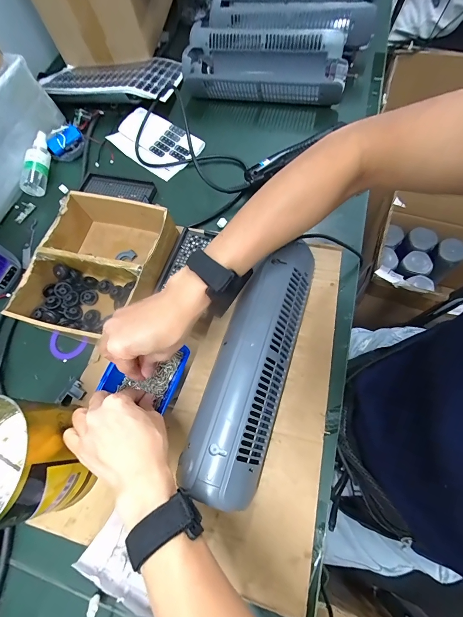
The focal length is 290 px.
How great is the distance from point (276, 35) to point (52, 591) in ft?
2.972

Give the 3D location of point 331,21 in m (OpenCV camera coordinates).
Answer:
(0.188, -0.538, 0.551)

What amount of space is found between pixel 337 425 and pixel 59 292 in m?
0.423

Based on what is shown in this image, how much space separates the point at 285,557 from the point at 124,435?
0.695ft

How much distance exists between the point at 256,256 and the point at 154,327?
0.396 ft

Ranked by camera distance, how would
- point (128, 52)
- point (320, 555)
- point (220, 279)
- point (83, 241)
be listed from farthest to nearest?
point (128, 52) → point (83, 241) → point (320, 555) → point (220, 279)

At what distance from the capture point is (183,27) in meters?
0.731

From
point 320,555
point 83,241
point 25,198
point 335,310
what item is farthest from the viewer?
point 25,198

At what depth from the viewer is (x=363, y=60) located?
0.606 m

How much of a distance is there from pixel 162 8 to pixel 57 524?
1.034 meters

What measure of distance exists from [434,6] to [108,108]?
4.563ft

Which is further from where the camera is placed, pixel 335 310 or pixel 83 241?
pixel 83 241

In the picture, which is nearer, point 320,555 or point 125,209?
point 320,555

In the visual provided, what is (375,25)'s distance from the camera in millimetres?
584

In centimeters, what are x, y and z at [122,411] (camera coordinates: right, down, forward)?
(-10.4, 9.9, 28.2)

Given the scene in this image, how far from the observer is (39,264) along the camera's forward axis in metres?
0.428

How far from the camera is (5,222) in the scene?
21.66 inches

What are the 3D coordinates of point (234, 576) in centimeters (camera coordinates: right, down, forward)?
(0.3, 27.7, 30.3)

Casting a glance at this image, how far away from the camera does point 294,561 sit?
0.987 ft

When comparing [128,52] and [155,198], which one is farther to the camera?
[128,52]

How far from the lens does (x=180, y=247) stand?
0.455 m

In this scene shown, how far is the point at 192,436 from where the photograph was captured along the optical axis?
30.8cm

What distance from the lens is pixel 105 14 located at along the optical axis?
2.032 feet
